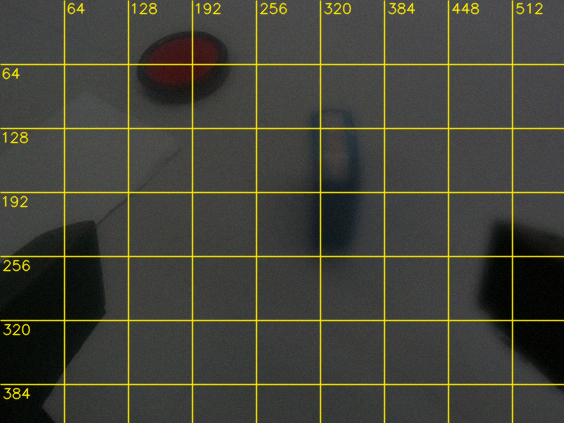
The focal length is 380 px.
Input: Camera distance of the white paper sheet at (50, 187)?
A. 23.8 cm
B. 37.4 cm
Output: A. 23.8 cm
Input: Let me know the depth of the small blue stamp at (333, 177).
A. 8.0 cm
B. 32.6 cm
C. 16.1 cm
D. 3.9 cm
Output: C. 16.1 cm
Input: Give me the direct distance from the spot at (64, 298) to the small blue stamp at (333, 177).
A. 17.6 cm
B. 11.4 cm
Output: B. 11.4 cm
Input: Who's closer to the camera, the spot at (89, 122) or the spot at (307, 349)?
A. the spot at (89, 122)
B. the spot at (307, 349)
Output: B. the spot at (307, 349)
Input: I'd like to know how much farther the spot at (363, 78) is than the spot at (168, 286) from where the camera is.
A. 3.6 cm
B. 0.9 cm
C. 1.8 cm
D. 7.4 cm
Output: D. 7.4 cm
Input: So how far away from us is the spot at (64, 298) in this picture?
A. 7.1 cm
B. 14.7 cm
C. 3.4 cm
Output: A. 7.1 cm
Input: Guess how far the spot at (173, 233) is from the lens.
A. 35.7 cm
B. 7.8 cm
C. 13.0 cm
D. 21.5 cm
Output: D. 21.5 cm
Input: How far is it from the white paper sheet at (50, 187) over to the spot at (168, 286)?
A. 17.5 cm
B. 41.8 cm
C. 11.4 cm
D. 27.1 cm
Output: C. 11.4 cm
